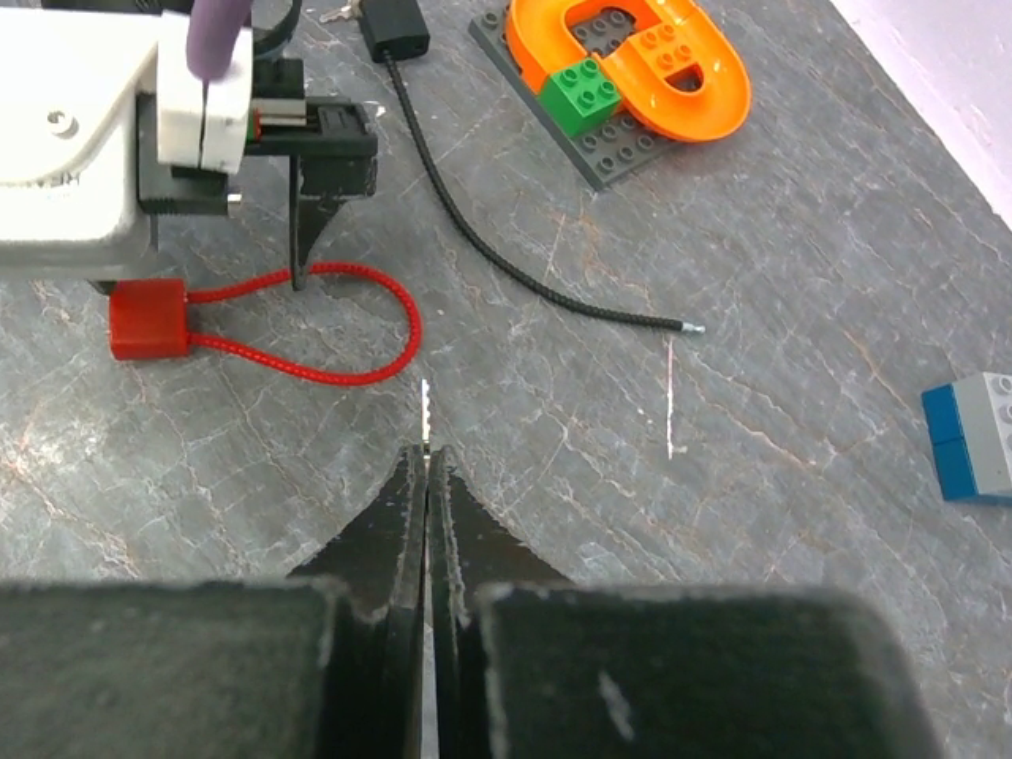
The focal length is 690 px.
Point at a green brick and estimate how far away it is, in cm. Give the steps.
Location: (582, 95)
Endpoints: (553, 118), (607, 76)
Apparent size = sqrt((607 - 553)**2 + (118 - 76)**2) = 68 px
Physical size ~ 3.8 cm
Distance from the camera = focal length * physical size / apparent size = 690 * 3.8 / 68 = 38.6 cm
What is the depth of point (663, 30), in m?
0.401
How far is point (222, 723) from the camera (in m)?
0.030
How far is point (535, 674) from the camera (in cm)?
3.2
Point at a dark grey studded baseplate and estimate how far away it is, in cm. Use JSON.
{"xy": [614, 151], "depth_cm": 39.1}
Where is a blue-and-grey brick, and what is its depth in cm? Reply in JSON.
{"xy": [1001, 448], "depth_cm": 35.2}
